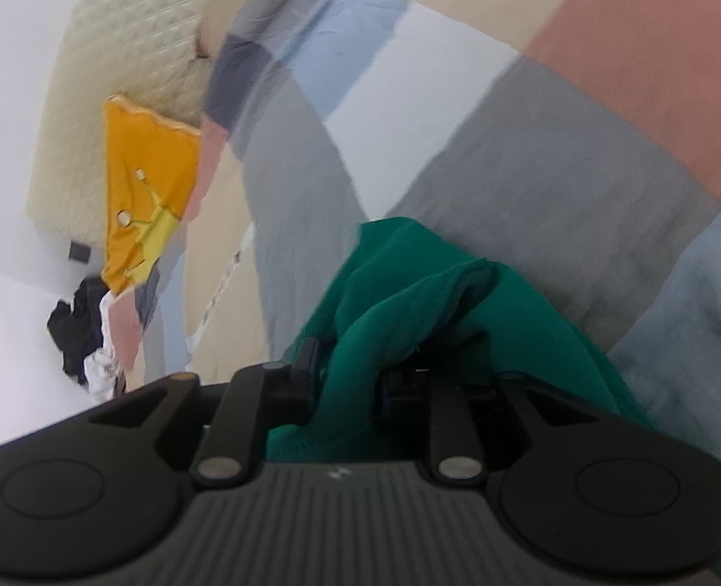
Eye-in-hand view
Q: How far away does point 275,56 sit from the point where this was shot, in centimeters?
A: ~55 cm
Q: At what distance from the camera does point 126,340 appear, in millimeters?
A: ~970 mm
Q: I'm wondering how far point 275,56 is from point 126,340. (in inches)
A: ~32 in
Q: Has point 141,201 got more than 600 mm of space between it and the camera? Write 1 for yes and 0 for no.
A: 1
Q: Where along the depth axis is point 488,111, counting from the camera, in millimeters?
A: ~235 mm
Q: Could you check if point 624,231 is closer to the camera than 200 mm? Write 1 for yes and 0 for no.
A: 1
